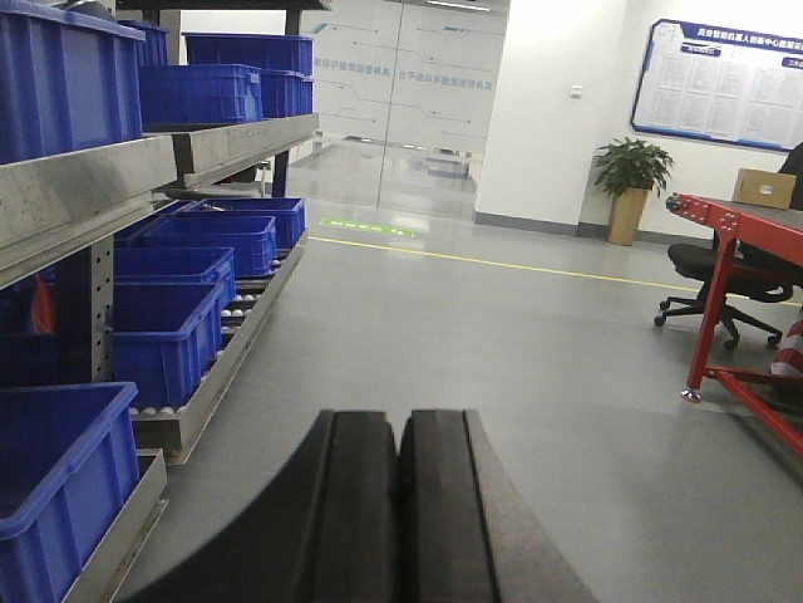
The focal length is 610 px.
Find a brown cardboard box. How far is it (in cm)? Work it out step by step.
Pixel: (768, 189)
Endpoints: (736, 184), (790, 192)
Size in the image = √((790 - 736)² + (192 - 184)²) = 55 px
Physical size ≈ 22.6 cm
Depth = focal length × physical size / size in the image = 610 × 22.6 / 55 = 250.7 cm
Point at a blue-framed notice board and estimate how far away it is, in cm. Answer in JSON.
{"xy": [718, 84], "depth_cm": 535.7}
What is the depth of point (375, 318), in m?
2.88
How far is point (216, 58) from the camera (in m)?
2.40
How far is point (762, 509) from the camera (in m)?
1.78
